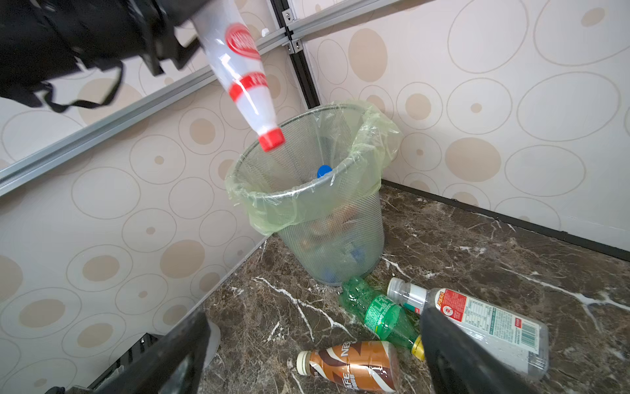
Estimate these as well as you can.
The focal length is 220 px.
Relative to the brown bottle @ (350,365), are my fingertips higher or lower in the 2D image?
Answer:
The fingertips are higher in the 2D image.
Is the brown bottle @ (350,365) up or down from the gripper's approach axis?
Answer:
It's down.
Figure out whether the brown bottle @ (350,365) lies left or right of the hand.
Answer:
Easy: right.
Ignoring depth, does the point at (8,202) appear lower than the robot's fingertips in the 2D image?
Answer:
No.
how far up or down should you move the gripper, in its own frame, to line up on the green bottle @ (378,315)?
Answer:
Move 23.5 centimeters down.
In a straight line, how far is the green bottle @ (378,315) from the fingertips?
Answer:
The green bottle @ (378,315) is 31.3 centimeters away.
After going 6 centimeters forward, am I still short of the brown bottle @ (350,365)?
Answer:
yes
